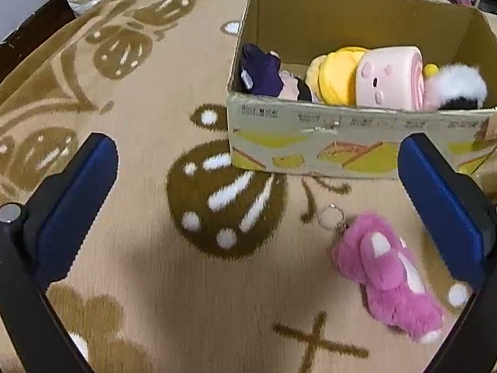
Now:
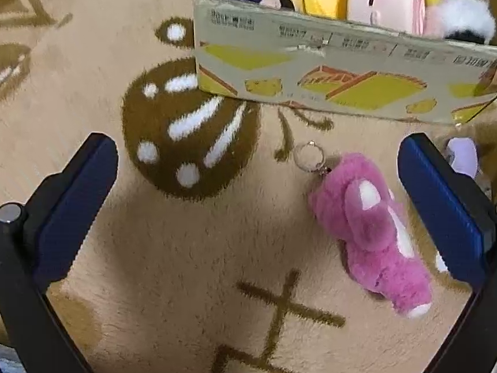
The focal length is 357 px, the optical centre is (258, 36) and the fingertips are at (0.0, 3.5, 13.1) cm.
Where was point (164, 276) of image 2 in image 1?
[209, 323]
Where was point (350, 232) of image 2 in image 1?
[367, 276]
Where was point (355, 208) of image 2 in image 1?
[370, 256]
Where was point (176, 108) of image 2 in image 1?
[213, 183]
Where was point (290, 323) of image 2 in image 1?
[320, 356]
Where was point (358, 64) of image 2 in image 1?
[366, 137]
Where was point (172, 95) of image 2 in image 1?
[209, 172]
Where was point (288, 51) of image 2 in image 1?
[307, 132]
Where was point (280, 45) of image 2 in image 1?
[300, 128]
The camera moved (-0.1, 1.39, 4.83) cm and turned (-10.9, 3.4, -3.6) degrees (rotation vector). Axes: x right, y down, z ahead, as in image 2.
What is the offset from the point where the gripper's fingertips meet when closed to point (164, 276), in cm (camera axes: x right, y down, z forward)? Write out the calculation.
Match in image 1: (209, 323)
Lens distortion: too large to triangulate
Depth ≈ 19.2 cm
Right of the camera ≈ -6.2 cm
Down from the camera ≈ 15.9 cm
Offset = (right, down, depth) - fingertips = (-6.2, 15.9, 19.2) - (0.0, 3.5, 13.1) = (-6.2, 12.4, 6.1) cm
Would closing now pinch that exact spot? no
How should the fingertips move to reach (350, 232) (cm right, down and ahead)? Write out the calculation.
Match in image 1: (367, 276)
Lens distortion: too large to triangulate
Depth ≈ 18.7 cm
Right of the camera ≈ 5.6 cm
Down from the camera ≈ 11.8 cm
Offset = (right, down, depth) - fingertips = (5.6, 11.8, 18.7) - (0.0, 3.5, 13.1) = (5.6, 8.3, 5.6) cm
Would closing now pinch that exact spot? no
